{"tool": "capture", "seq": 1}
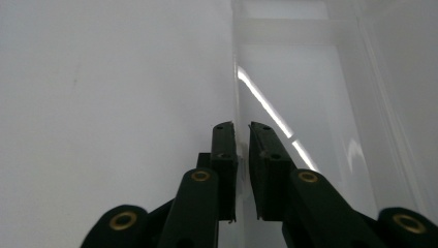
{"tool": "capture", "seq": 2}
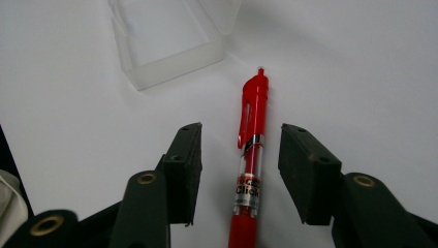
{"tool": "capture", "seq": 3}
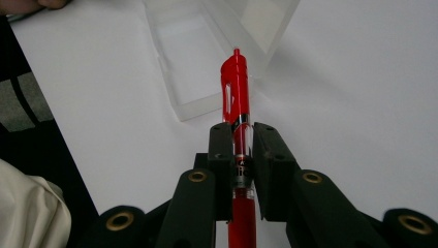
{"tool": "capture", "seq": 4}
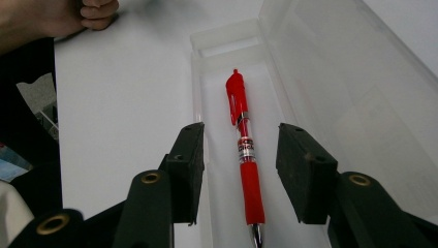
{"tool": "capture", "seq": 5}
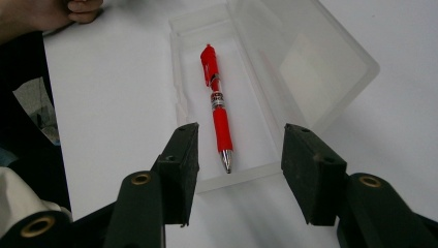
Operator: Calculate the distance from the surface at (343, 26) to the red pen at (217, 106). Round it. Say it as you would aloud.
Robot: Sixteen centimetres
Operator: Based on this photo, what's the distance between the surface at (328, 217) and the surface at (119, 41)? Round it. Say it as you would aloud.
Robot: Thirty-two centimetres
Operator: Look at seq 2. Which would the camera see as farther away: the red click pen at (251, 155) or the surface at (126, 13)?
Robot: The surface at (126, 13)
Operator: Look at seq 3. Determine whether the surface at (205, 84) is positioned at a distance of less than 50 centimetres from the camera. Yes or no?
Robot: Yes
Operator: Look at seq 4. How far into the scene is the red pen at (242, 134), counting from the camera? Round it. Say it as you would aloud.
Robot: Seventeen centimetres
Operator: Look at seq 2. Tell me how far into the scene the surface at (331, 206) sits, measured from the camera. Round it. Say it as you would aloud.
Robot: Seven centimetres
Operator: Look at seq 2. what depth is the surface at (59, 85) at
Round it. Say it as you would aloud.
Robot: Eighteen centimetres
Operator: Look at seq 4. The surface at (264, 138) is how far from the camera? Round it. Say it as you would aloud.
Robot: Seventeen centimetres
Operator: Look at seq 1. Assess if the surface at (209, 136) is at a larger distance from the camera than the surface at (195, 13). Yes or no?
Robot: No
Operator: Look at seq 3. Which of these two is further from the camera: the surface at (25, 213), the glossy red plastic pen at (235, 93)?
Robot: The surface at (25, 213)
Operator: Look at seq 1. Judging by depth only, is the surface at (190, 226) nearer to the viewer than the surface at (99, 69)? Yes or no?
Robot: Yes
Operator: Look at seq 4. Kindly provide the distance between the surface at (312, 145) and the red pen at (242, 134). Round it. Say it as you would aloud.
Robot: Nine centimetres
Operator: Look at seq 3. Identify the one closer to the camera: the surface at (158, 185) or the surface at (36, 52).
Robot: The surface at (158, 185)
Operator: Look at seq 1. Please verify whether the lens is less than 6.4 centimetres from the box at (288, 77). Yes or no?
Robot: No
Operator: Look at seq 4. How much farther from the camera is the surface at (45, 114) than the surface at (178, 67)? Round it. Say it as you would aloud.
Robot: One hundred seven centimetres
